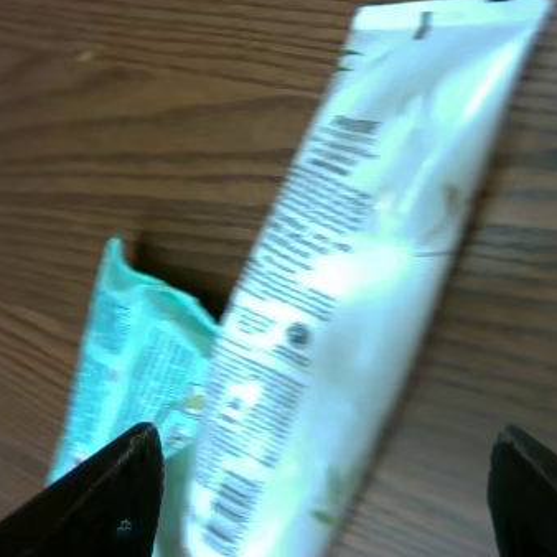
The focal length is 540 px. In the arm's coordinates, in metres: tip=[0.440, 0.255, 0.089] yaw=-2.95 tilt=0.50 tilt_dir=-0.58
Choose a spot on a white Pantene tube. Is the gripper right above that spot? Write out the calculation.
White Pantene tube: at (337, 290)
Going straight down, the gripper lands at: (402, 362)
Error right in the picture ≈ -0.017 m
Error up in the picture ≈ 0.021 m
Picture right, in the arm's axes = (cos(yaw), sin(yaw)) = (cos(-2.95), sin(-2.95)) = (-0.982, -0.190)
Picture up, in the arm's axes = (-sin(yaw), cos(yaw)) = (0.190, -0.982)
Move = error right · picture right + error up · picture up = -0.017 · (-0.982, -0.190) + 0.021 · (0.190, -0.982) = (0.021, -0.017) m
New position = tip + move = (0.440, 0.255) + (0.021, -0.017) = (0.461, 0.238) m
Distance to move = √(0.021² + (-0.017)²) = 0.027 m
Lined up (within 0.02 m)? 0.027 ≥ 0.02, so no
